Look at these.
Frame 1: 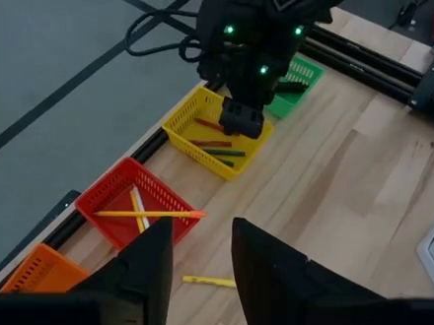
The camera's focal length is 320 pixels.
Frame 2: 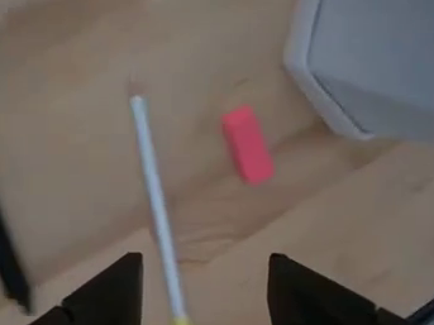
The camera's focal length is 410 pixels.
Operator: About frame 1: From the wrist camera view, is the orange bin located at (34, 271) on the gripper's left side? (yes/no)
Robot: yes
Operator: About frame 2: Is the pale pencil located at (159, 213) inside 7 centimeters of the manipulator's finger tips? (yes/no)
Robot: no
